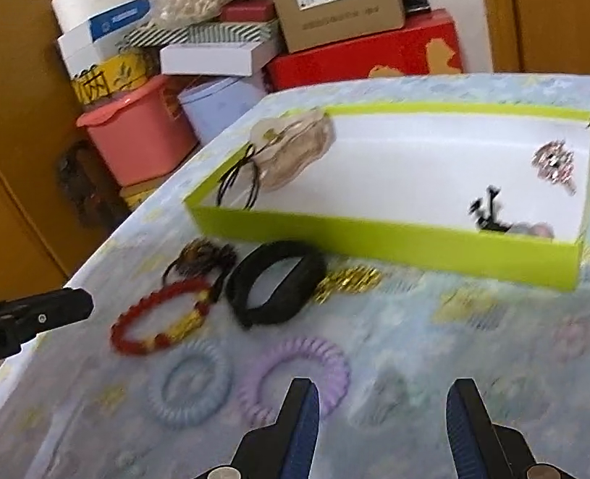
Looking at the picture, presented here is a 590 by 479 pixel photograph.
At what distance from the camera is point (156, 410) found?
8.73 inches

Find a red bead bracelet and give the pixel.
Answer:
(161, 317)

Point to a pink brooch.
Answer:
[556, 161]

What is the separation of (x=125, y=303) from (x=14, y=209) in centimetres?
66.3

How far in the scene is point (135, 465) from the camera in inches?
7.95

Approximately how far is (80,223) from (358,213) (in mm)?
847

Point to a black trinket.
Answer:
(487, 215)

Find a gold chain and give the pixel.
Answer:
[350,281]

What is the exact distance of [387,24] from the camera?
81.0 cm

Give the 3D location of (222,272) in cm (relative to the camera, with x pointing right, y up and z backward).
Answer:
(-4.9, -2.1, -29.6)

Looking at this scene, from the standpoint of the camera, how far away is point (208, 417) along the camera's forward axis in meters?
0.211

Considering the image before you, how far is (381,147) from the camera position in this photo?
36.5 centimetres

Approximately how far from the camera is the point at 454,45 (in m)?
0.801

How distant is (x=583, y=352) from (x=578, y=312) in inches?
0.94

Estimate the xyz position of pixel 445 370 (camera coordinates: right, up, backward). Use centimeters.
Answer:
(6.6, -5.8, -18.5)

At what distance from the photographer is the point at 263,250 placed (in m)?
0.288

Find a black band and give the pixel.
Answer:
(277, 284)

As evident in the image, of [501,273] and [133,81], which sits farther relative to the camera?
[133,81]

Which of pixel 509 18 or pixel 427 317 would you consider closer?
pixel 427 317

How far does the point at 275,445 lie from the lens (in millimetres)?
87

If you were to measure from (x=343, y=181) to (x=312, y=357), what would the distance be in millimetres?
165

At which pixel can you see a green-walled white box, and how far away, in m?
(382, 241), 0.242 m

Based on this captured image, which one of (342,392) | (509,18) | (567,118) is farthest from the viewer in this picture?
(509,18)
